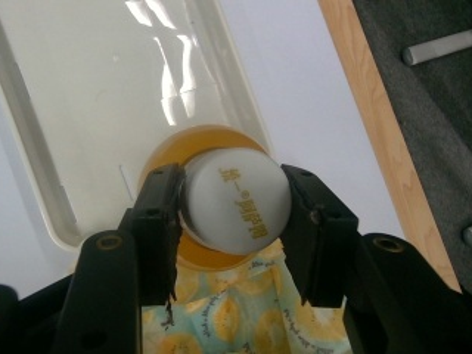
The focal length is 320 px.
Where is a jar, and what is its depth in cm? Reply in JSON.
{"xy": [232, 202], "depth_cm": 8.8}
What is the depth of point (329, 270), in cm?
7.6
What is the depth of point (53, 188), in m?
0.278
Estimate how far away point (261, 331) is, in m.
0.300
